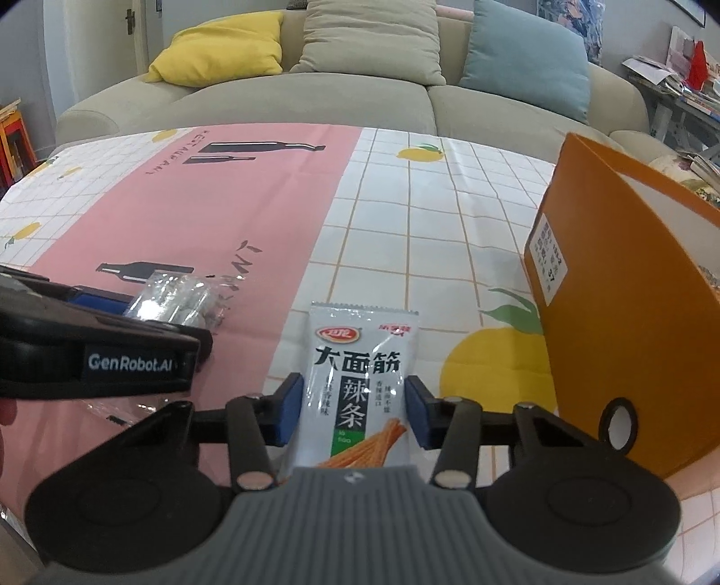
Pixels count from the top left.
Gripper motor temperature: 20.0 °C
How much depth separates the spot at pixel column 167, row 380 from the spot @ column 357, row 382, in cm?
about 5.0 cm
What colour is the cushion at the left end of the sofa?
Yellow
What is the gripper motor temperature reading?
The gripper motor temperature is 20.0 °C.
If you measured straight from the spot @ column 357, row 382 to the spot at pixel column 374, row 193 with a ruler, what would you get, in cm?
about 22.2 cm
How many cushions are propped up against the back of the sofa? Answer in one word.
Three
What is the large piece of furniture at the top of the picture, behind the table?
A sofa
